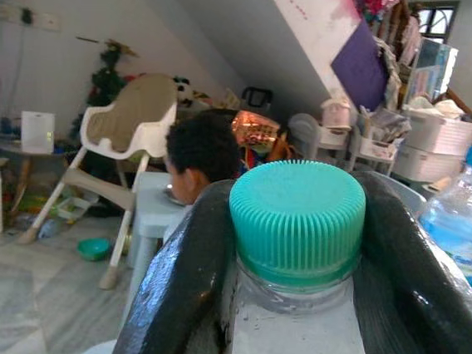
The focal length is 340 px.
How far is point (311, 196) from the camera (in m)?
0.07
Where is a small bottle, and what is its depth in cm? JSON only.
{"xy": [461, 218], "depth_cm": 26.3}
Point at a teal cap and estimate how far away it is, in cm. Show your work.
Pixel: (297, 210)
Endpoints: (234, 225), (362, 225)
Apparent size = 362 - 234 = 128 px
Actual size ~ 2.7 cm
Distance = focal length * actual size / apparent size = 340 * 2.7 / 128 = 7.2 cm
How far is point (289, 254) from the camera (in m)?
0.07
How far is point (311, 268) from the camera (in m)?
0.07
